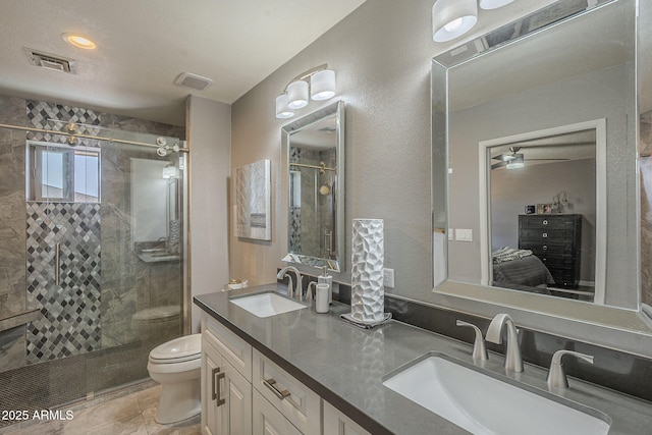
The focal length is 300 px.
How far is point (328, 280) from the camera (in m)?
1.549
